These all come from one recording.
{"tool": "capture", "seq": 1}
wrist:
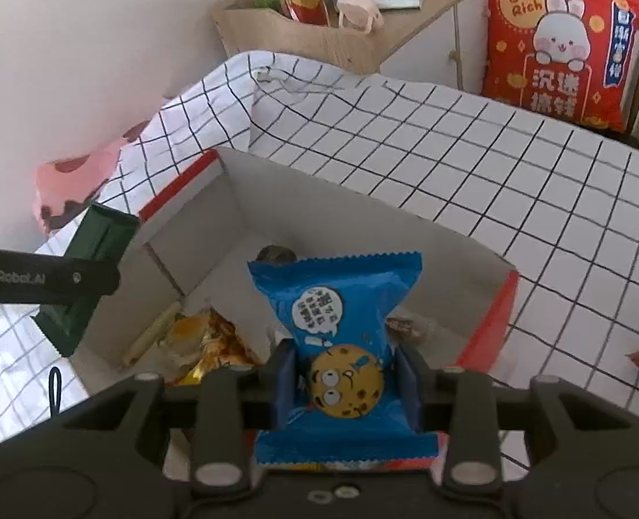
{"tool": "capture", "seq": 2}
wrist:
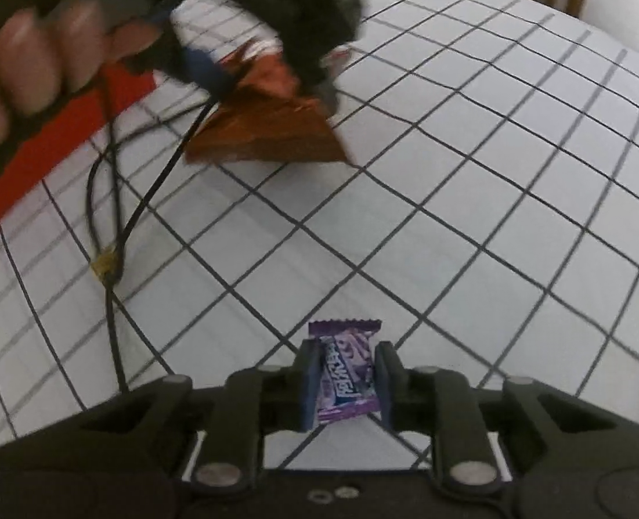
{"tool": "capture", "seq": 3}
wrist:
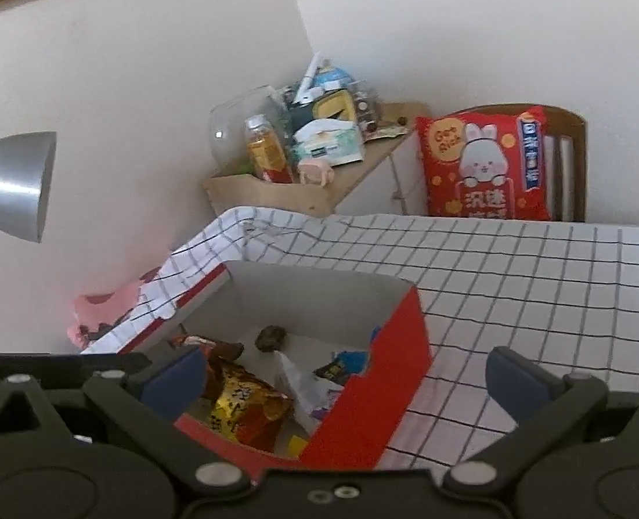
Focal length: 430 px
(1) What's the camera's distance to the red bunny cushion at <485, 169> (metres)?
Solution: approx. 1.067 metres
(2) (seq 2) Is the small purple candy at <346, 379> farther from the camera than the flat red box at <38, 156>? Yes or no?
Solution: no
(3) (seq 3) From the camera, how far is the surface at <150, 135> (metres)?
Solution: approx. 0.873 metres
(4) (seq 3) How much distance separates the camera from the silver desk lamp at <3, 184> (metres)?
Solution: approx. 0.382 metres
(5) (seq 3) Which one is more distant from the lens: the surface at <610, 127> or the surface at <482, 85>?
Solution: the surface at <482, 85>
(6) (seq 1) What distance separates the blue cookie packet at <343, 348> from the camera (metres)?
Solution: approx. 0.134 metres
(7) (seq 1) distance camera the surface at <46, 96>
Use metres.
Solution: approx. 0.539 metres
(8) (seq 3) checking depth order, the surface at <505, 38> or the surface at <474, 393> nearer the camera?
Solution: the surface at <474, 393>
